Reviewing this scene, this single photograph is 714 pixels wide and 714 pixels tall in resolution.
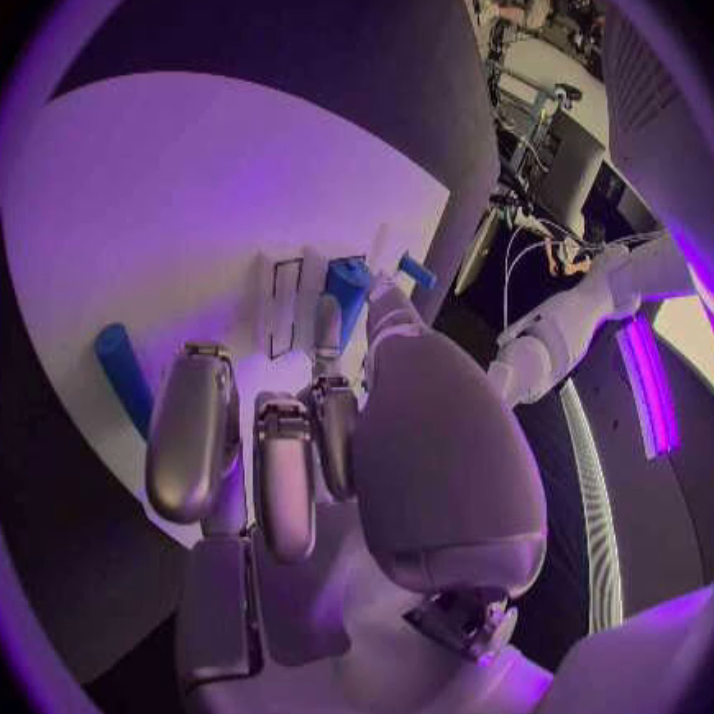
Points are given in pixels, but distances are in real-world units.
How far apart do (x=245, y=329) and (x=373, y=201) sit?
121 mm

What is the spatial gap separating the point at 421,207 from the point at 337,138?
151 millimetres

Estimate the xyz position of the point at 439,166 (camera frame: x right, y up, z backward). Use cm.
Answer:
(9.4, 18.0, -21.3)

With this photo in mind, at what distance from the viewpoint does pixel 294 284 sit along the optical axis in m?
0.125

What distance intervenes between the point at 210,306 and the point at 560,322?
461mm

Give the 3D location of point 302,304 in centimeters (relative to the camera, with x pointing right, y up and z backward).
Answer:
(-3.5, 2.7, -13.9)

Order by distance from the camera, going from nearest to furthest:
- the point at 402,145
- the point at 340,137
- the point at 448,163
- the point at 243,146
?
1. the point at 243,146
2. the point at 340,137
3. the point at 402,145
4. the point at 448,163

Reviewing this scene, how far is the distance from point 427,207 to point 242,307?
0.755 feet

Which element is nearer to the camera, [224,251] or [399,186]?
[224,251]

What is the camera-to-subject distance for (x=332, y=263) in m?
0.130

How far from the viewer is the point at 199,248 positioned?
7.9 centimetres

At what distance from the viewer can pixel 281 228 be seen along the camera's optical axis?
0.111 m

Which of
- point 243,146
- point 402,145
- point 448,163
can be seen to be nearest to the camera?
point 243,146

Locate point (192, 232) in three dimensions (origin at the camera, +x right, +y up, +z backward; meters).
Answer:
(-0.069, 0.043, -0.073)

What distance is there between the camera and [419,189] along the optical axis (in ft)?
0.665

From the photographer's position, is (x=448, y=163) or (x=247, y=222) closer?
(x=247, y=222)

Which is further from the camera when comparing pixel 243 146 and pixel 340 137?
pixel 340 137

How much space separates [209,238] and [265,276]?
0.039 m

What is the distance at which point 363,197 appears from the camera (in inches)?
5.82

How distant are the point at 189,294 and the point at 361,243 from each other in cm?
13.2

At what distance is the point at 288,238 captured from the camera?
11.8 cm

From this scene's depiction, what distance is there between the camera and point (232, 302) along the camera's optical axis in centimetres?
10.8

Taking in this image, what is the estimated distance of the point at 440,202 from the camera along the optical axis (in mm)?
264
